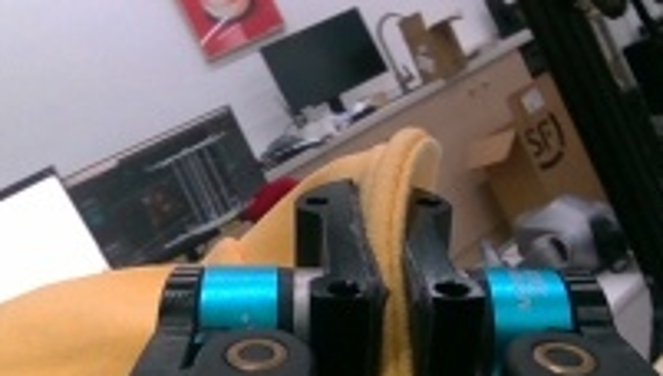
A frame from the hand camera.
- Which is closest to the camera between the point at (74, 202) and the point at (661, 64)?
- The point at (74, 202) is in front.
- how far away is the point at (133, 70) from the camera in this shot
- Maybe 10.8 ft.
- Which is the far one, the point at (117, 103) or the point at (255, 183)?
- The point at (117, 103).
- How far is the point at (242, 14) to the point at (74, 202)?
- Looks like 6.7 ft.
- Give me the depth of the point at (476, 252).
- 11.0 ft from the camera.
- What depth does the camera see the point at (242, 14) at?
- I'd say 11.9 ft.
